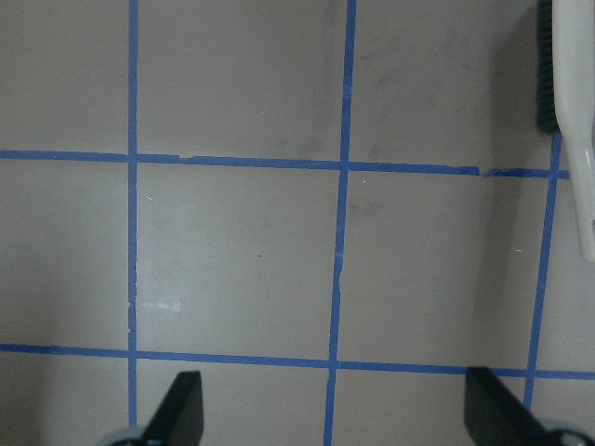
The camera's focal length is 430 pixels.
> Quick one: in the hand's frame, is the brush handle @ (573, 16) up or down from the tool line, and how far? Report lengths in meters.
Up 0.235 meters.
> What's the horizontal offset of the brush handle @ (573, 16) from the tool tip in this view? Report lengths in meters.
Right 0.254 meters.
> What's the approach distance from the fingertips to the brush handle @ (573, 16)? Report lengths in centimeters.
27.6 centimeters.
